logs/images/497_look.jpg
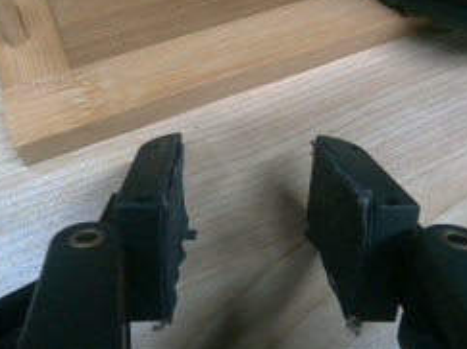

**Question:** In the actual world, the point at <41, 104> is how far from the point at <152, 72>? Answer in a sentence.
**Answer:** distance from the point at <41, 104> to the point at <152, 72> is roughly 32 mm

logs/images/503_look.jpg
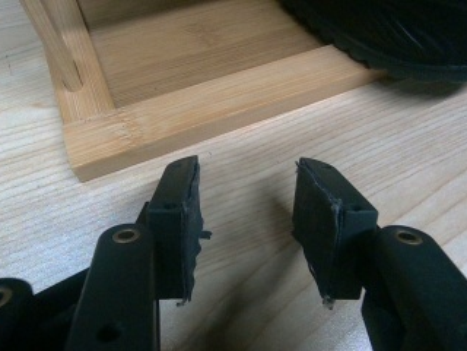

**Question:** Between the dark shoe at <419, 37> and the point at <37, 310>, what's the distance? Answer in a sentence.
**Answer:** The straight-line distance between the dark shoe at <419, 37> and the point at <37, 310> is 141 mm.

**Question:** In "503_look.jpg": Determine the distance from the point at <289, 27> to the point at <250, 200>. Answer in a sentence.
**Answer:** In the real scene, the point at <289, 27> and the point at <250, 200> are separated by 95 mm, point to point.

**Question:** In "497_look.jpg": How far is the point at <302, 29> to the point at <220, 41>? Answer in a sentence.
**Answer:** In the real scene, the point at <302, 29> and the point at <220, 41> are separated by 27 mm, point to point.

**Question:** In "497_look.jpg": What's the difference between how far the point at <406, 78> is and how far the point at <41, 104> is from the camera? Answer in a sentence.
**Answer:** Relative to the point at <41, 104>, the point at <406, 78> is further back by 28 mm.

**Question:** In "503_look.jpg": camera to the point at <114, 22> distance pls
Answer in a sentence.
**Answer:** Along the camera's viewing axis, the point at <114, 22> is 150 mm out.

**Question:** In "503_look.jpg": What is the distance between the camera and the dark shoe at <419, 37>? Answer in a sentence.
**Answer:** The camera is separated from the dark shoe at <419, 37> by 116 mm.

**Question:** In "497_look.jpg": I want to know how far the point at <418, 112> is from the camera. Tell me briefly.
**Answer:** The depth of the point at <418, 112> is 131 mm.

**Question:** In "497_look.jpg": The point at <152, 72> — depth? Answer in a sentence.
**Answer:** From the lens, the point at <152, 72> is about 118 mm away.

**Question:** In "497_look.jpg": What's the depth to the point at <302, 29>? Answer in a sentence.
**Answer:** Along the camera's viewing axis, the point at <302, 29> is 130 mm out.

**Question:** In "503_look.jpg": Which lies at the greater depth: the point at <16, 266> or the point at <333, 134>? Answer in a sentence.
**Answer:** Of the point at <16, 266> and the point at <333, 134>, the one with the larger depth is the point at <333, 134>.

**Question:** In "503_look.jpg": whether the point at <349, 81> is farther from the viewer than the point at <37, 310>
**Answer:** Yes.

